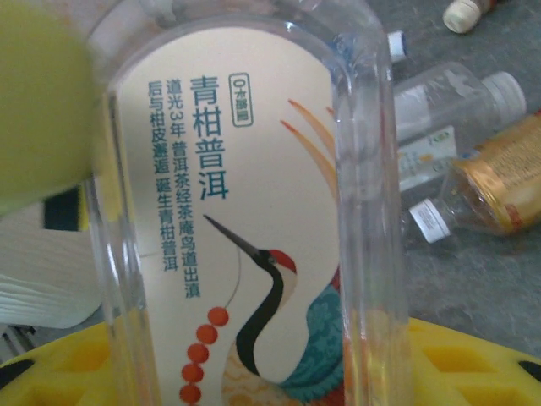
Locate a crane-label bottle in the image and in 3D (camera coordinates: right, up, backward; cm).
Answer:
(245, 211), at (-0.5, -0.2, -5.9)

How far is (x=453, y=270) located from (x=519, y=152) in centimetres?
10.0

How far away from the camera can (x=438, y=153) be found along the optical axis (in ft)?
0.879

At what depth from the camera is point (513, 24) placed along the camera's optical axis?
33.6 centimetres

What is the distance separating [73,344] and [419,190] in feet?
0.979

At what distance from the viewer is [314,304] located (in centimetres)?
6.0

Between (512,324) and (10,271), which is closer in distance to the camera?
(512,324)

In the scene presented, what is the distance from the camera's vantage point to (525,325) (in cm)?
22.2

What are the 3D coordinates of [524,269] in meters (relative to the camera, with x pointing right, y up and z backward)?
(0.181, -0.050, -0.236)

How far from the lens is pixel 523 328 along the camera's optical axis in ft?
0.725

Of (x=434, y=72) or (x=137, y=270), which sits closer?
(x=137, y=270)

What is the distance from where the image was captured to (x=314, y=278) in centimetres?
6.0

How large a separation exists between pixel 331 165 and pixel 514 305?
244 millimetres

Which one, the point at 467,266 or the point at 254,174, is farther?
the point at 467,266

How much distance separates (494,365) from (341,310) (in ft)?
0.097

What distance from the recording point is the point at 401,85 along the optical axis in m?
0.261

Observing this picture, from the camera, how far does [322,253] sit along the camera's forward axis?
0.061 m

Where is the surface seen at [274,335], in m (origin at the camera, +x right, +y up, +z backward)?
(0.000, -0.025, -0.060)
